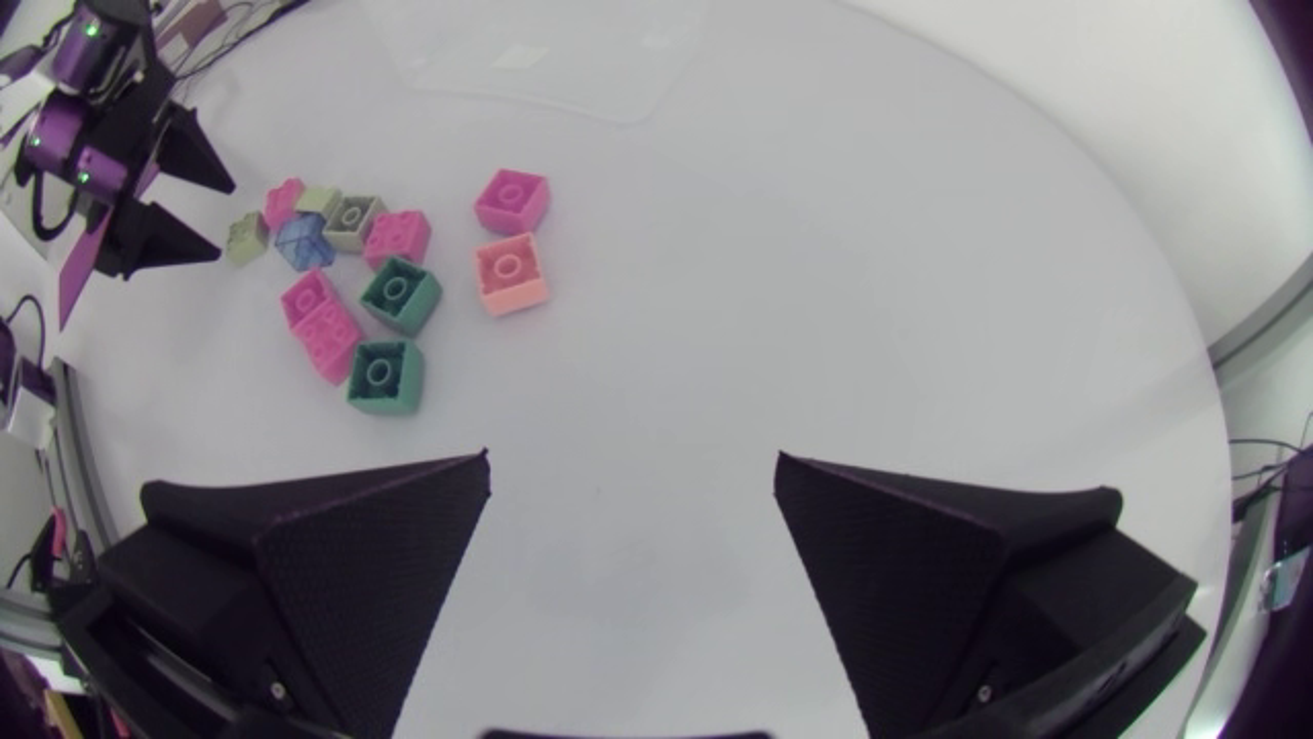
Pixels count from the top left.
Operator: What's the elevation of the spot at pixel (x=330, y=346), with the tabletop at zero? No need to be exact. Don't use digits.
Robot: eighteen millimetres
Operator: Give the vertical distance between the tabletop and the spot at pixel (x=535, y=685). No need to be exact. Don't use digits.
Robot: zero millimetres
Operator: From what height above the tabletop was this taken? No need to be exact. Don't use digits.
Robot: two hundred two millimetres
